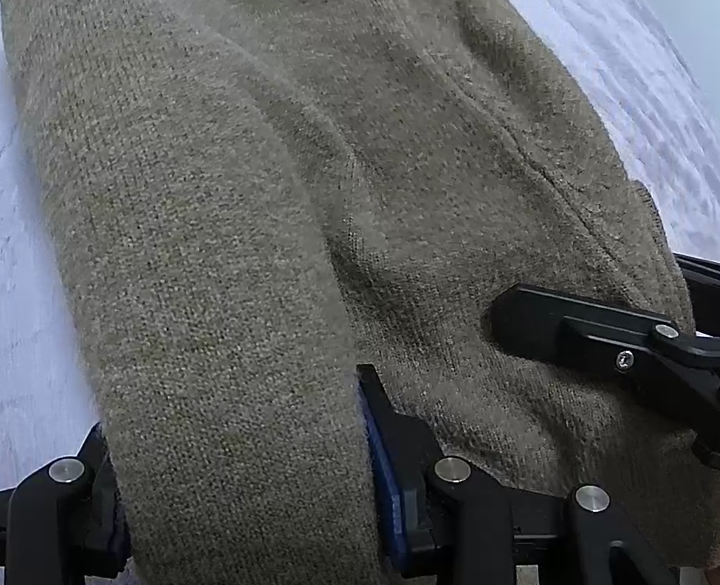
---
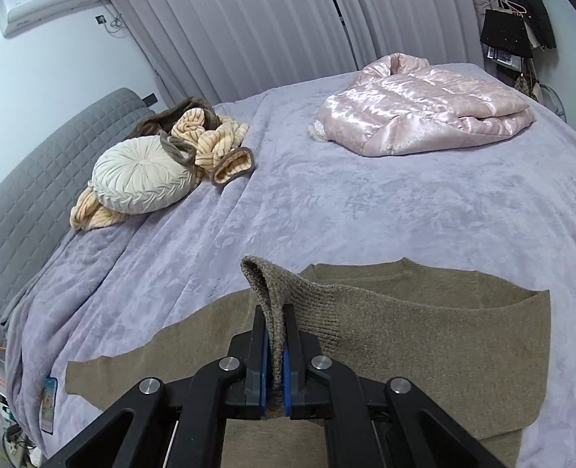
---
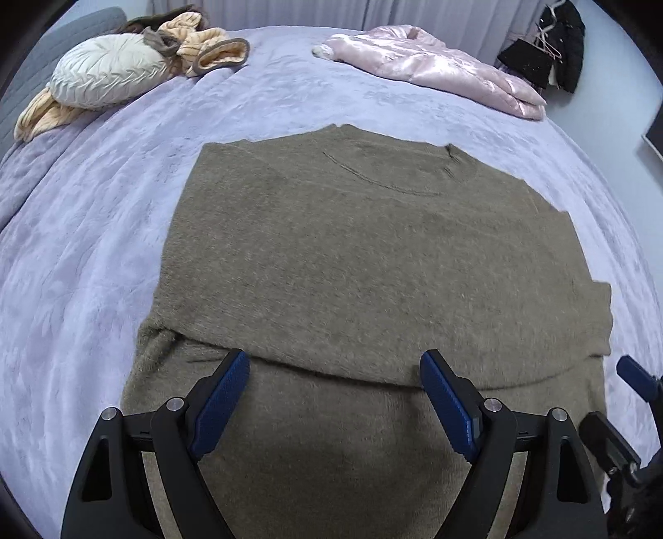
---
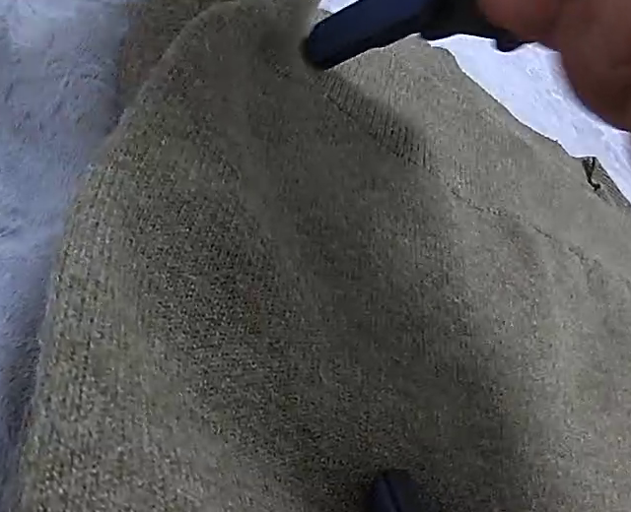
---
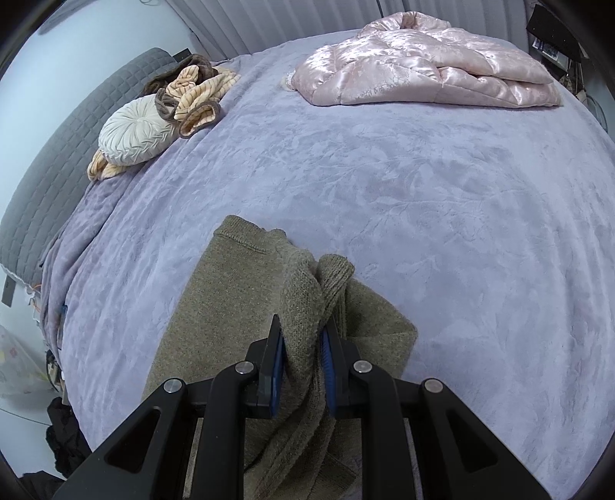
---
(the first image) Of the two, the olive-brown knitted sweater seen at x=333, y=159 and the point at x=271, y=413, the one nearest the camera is the point at x=271, y=413.
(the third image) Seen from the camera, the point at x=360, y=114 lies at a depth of 266 mm.
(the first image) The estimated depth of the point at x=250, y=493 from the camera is 62 mm.
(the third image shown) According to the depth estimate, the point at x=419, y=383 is 129 mm from the camera.
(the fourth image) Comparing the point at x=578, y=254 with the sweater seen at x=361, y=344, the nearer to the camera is the sweater seen at x=361, y=344.
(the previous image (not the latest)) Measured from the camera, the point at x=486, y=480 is 121 mm away.
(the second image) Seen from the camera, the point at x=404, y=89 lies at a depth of 626 mm.
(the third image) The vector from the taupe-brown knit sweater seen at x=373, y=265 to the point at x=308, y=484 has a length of 134 mm.
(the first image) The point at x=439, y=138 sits 147 mm from the camera.
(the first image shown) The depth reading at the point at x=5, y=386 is 108 mm.
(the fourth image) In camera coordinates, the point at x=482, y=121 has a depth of 269 mm.
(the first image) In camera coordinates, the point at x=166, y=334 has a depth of 65 mm.
